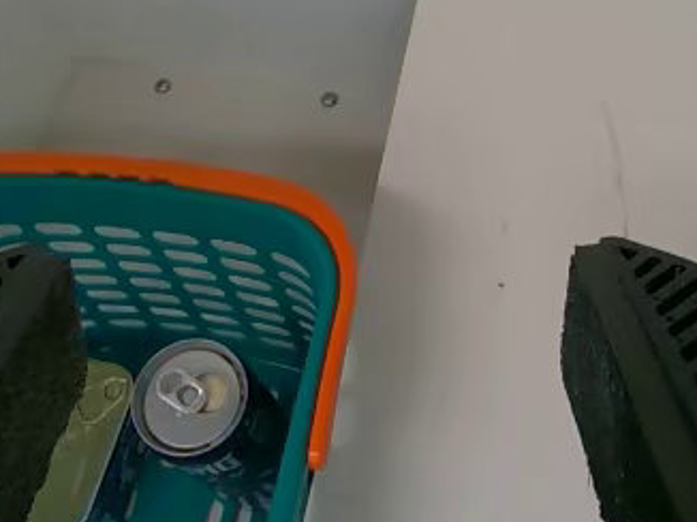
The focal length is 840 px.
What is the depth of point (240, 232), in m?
0.417
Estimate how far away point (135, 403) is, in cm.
38.3
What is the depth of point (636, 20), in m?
0.468
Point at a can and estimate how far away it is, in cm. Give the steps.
Pixel: (210, 418)
Endpoints: (187, 470), (243, 364)
Span in the image = √((243 - 187)² + (470 - 364)²) = 120 px
Real span ≈ 5.3 cm
Depth = focal length × real span / span in the image = 840 × 5.3 / 120 = 37.1 cm
